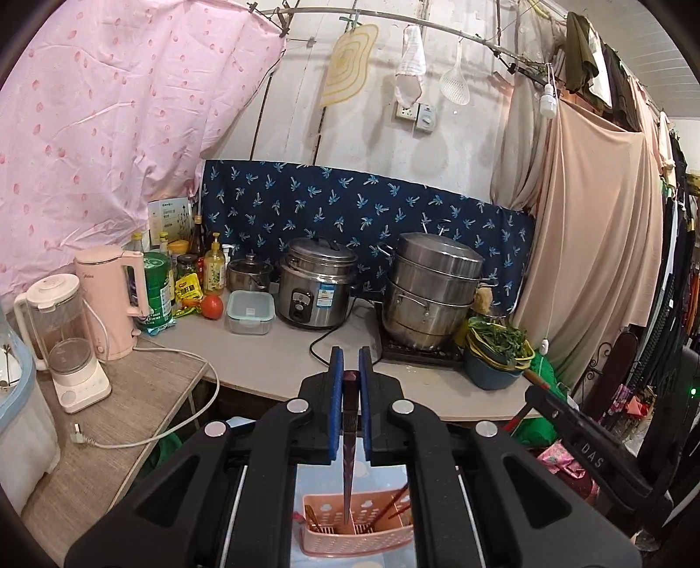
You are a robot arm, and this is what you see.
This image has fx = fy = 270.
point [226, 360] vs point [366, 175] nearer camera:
Point [226, 360].
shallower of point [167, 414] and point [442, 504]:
Point [442, 504].
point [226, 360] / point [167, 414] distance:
9.9 in.
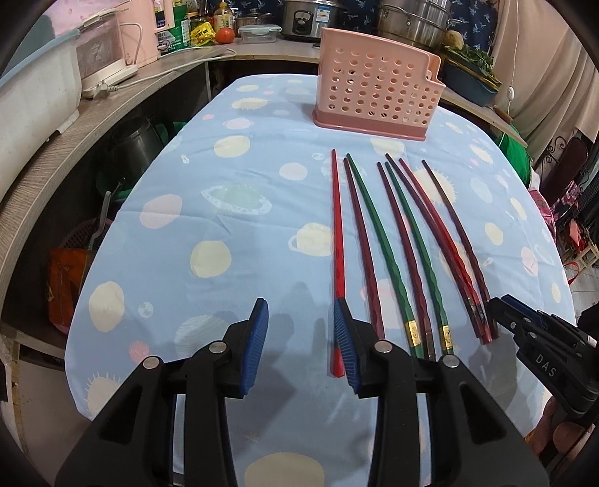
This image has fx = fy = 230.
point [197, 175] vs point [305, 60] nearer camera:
Point [197, 175].
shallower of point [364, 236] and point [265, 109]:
Point [364, 236].
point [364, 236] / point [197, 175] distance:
7.2 in.
